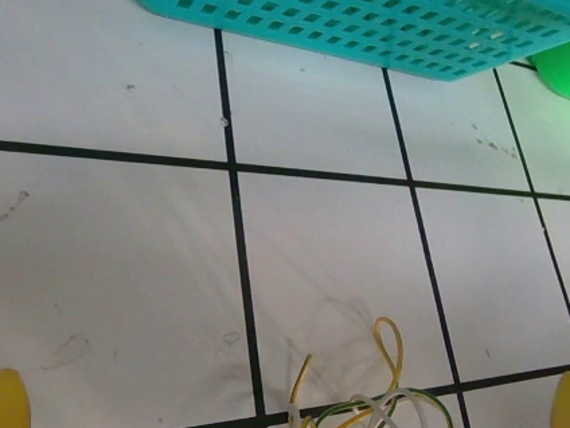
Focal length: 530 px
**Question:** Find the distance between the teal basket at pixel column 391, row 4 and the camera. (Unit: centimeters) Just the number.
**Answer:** 21.8

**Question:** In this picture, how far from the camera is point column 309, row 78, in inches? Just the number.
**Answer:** 10.3

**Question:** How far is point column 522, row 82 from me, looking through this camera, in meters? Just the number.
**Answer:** 0.361

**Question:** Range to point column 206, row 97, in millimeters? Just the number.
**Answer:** 228

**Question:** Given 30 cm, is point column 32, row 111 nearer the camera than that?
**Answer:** yes

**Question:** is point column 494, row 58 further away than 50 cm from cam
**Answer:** no

